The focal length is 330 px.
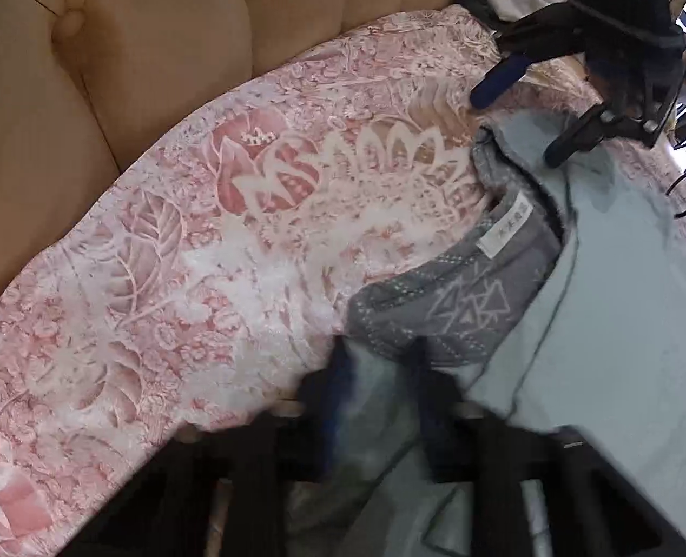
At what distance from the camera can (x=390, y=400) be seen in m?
0.14

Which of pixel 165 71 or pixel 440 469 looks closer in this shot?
pixel 440 469

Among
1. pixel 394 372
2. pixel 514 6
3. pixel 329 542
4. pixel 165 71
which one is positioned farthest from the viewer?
pixel 514 6

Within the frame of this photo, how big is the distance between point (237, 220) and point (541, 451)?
172mm

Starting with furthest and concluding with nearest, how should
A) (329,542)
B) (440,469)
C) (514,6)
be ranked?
(514,6) → (329,542) → (440,469)

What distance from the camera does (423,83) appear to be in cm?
26.5

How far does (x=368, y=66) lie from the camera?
274 millimetres

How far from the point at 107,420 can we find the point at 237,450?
0.303 ft

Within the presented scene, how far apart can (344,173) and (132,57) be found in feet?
0.58

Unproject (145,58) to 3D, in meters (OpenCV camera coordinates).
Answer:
(-0.145, -0.153, 0.168)

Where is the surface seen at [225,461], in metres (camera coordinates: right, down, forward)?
(-0.030, 0.046, 0.072)

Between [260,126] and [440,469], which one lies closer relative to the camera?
[440,469]

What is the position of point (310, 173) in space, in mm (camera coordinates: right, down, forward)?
(-21, -64, 199)

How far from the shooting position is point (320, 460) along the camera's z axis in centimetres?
7.7

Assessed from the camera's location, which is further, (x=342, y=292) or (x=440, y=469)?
(x=342, y=292)

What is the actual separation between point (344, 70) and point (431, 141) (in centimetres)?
12.3

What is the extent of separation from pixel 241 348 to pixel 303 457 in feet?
0.25

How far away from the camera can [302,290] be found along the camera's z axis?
15.8 centimetres

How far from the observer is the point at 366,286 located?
0.16 meters

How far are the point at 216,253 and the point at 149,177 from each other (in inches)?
3.48

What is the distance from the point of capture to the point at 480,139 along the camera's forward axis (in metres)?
0.21

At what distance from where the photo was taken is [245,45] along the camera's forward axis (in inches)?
9.50

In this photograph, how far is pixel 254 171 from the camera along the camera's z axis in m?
0.20
